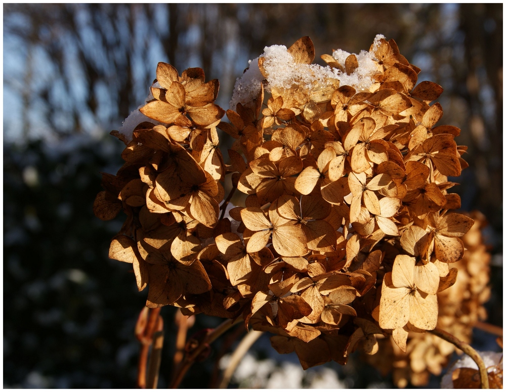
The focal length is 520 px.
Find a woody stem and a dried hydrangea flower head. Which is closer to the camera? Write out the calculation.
Woody stem: pixel (200, 349), depth: about 25.2 cm
Dried hydrangea flower head: pixel (301, 205), depth: about 18.7 cm
Comparison: 18.7 < 25.2
Closer to the camera: dried hydrangea flower head
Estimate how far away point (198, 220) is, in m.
0.184
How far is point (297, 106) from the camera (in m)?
0.197
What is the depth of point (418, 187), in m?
0.192
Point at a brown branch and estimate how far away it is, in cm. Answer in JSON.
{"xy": [145, 340], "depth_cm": 25.4}
